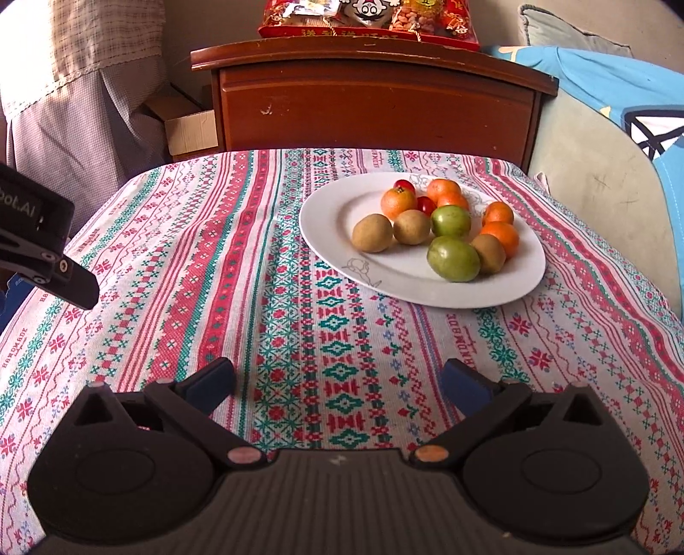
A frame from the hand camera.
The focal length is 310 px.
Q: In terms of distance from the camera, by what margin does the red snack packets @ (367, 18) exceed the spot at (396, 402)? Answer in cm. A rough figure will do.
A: Roughly 27cm
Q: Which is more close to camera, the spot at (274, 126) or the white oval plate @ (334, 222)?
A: The white oval plate @ (334, 222)
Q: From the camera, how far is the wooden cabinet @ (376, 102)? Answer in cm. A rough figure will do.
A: Roughly 36cm
